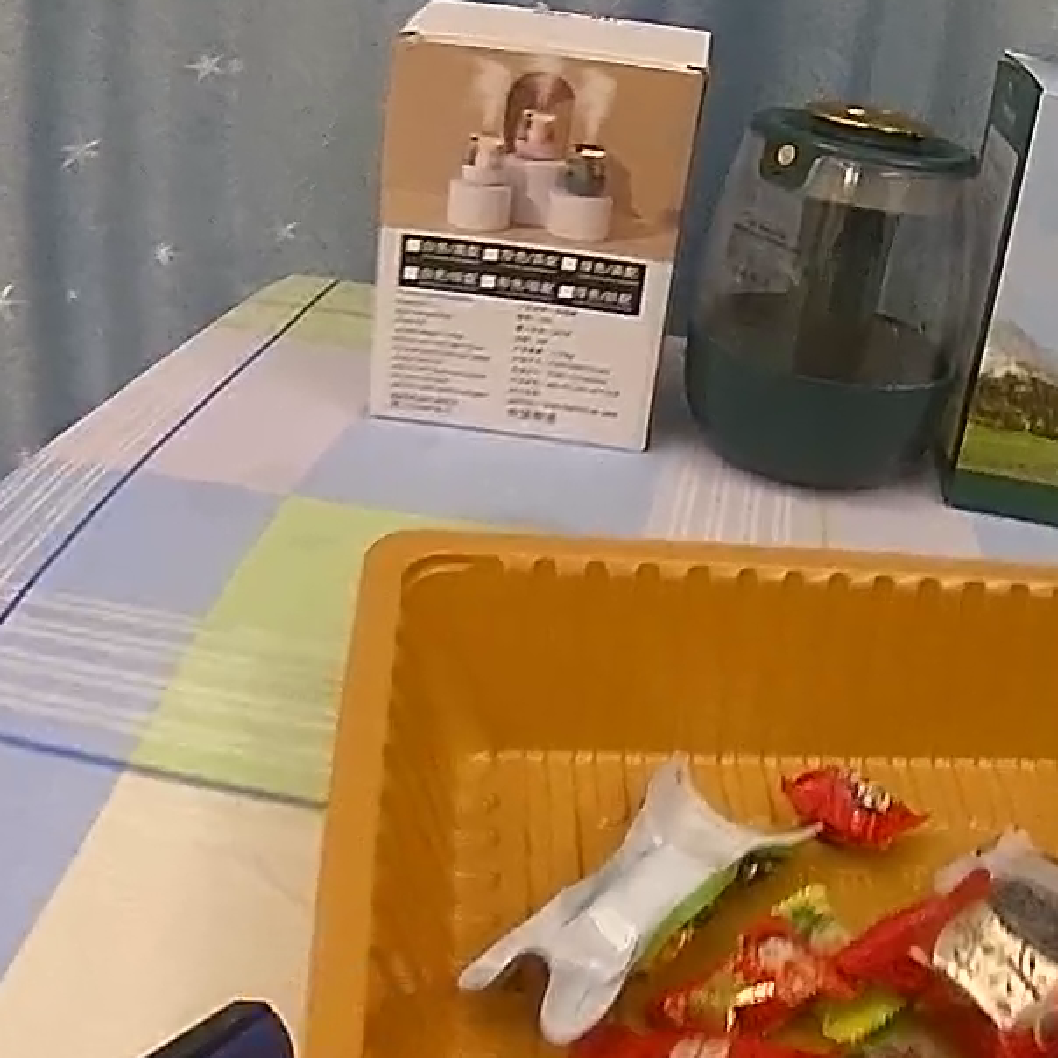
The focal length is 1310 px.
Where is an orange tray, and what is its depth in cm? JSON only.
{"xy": [479, 712], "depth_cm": 40.1}
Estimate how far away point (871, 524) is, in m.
0.579
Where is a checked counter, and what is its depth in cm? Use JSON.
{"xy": [58, 799], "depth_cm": 36.4}
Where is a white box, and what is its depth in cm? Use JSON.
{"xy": [526, 230], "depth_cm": 54.1}
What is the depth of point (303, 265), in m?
0.786
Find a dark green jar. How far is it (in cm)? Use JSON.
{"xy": [832, 300], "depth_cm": 54.6}
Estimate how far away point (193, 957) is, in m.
0.328
